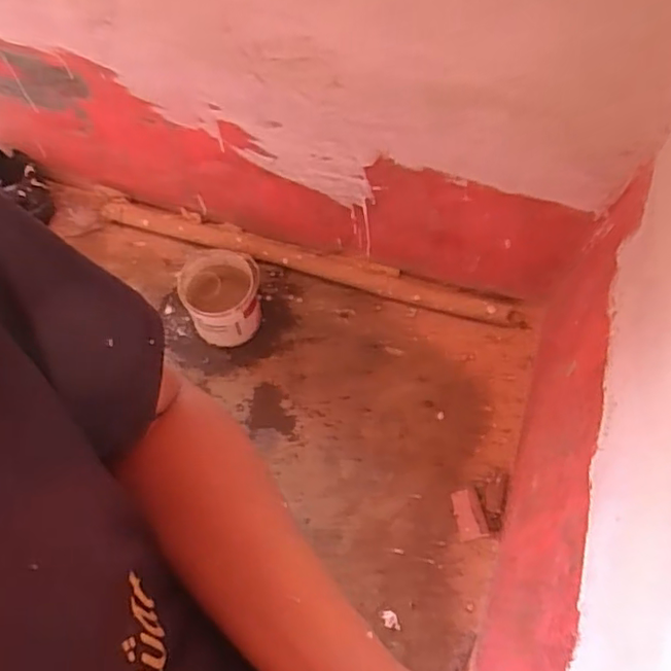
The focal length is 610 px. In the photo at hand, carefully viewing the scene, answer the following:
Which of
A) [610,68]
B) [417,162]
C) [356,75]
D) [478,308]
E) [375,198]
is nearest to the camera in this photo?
[610,68]

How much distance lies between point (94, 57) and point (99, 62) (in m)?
0.01

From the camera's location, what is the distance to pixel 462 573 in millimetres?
1383

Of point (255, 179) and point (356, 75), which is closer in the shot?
point (356, 75)

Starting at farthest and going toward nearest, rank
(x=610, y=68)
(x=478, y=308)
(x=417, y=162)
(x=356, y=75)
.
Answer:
1. (x=478, y=308)
2. (x=417, y=162)
3. (x=356, y=75)
4. (x=610, y=68)

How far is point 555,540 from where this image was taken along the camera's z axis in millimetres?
1007

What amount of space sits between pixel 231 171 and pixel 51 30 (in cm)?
47.0

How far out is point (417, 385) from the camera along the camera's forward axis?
1.58m

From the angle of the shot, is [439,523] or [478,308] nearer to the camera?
[439,523]

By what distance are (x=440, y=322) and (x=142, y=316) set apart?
1375mm

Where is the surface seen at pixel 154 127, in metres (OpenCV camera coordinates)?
(-0.438, -0.502, 1.516)

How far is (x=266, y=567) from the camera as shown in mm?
340

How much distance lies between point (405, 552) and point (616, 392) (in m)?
0.68

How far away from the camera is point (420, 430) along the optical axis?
60.49 inches

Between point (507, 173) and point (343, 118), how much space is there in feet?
1.19

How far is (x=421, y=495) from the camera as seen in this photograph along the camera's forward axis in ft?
4.81

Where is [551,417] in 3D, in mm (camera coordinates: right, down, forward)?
(470, 180, 1322)

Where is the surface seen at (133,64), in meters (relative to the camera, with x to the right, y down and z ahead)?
(-0.433, -0.578, 1.349)

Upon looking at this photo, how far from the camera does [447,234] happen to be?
1525 millimetres

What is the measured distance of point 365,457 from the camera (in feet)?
4.94

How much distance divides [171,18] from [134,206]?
67.1cm

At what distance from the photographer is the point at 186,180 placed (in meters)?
1.64

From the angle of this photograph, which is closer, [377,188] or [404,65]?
[404,65]
